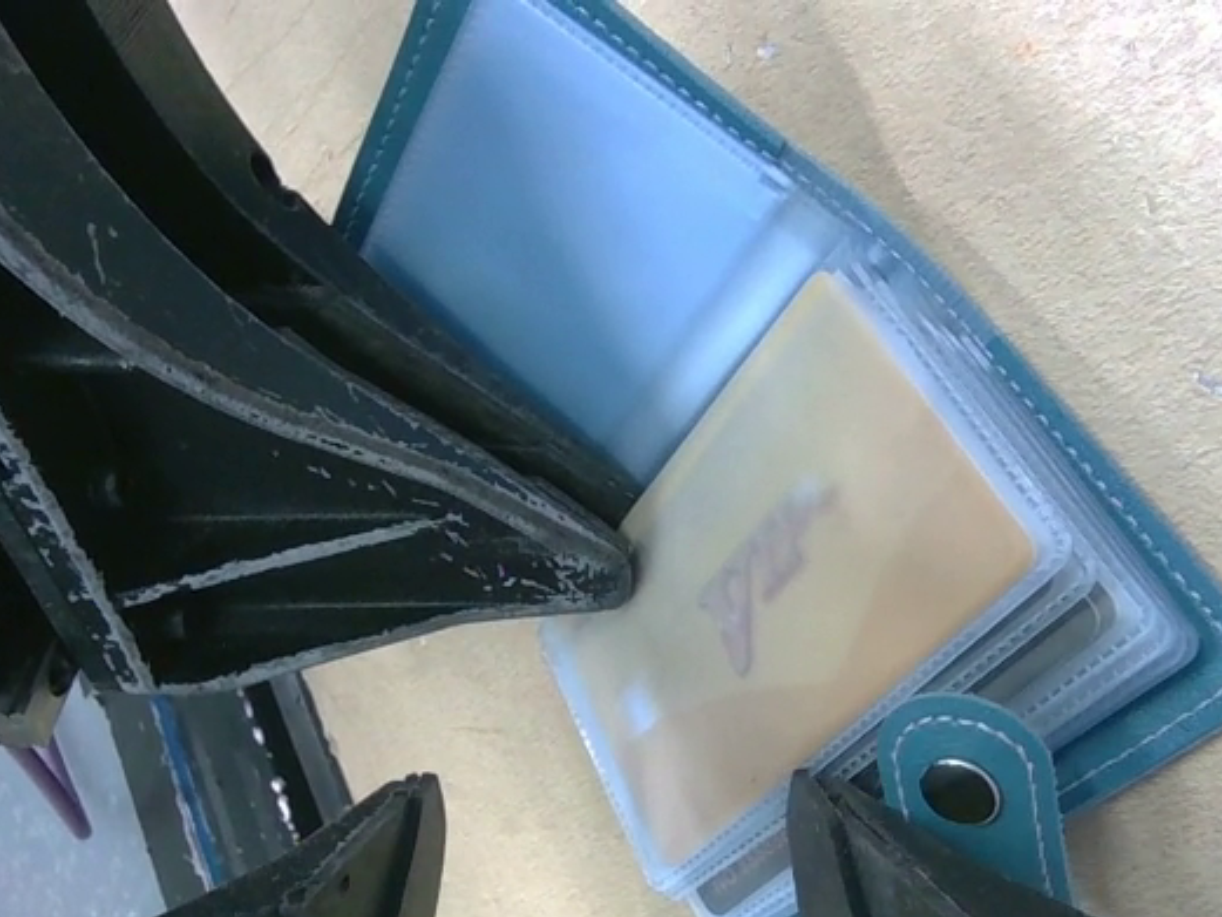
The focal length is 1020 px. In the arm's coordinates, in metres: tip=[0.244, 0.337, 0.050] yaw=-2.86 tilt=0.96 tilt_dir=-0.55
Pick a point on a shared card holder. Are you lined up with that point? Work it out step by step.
Shared card holder: at (596, 216)
Going straight down, the gripper lands at: (718, 790)
Offset right in the image: about -0.019 m
Offset up in the image: about 0.092 m
Image right, in the arm's axes = (cos(yaw), sin(yaw)) = (cos(-2.86), sin(-2.86)) = (-0.961, -0.278)
Image up, in the arm's axes = (-sin(yaw), cos(yaw)) = (0.278, -0.961)
Move = offset right * image right + offset up * image up = -0.019 * (-0.961, -0.278) + 0.092 * (0.278, -0.961) = (0.044, -0.083) m
New position = tip + move = (0.244, 0.337) + (0.044, -0.083) = (0.288, 0.254) m
Distance to move = sqrt(0.044^2 + (-0.083)^2) = 0.094 m
Lined up (within 0.02 m)? 0.094 >= 0.02, so no
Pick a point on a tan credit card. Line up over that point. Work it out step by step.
Tan credit card: at (824, 528)
Going straight down, the gripper lands at: (718, 790)
Offset right in the image: about 0.020 m
Offset up in the image: about 0.042 m
Image right, in the arm's axes = (cos(yaw), sin(yaw)) = (cos(-2.86), sin(-2.86)) = (-0.961, -0.278)
Image up, in the arm's axes = (-sin(yaw), cos(yaw)) = (0.278, -0.961)
Move = offset right * image right + offset up * image up = 0.020 * (-0.961, -0.278) + 0.042 * (0.278, -0.961) = (-0.008, -0.046) m
New position = tip + move = (0.244, 0.337) + (-0.008, -0.046) = (0.236, 0.291) m
Distance to move = sqrt((-0.008)^2 + (-0.046)^2) = 0.047 m
Lined up before moving (within 0.02 m)? 0.047 >= 0.02, so no
